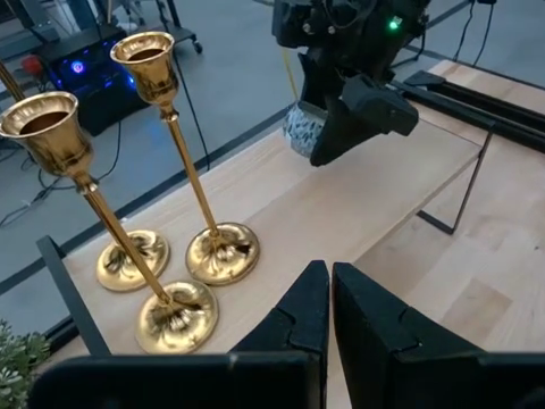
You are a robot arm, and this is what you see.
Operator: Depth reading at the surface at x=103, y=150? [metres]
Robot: 2.18 m
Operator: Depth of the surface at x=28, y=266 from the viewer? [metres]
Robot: 1.67 m
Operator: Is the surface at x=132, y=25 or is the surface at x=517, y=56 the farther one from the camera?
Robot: the surface at x=132, y=25
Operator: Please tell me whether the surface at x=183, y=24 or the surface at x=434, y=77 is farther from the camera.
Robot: the surface at x=183, y=24
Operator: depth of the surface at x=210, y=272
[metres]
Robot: 0.32 m
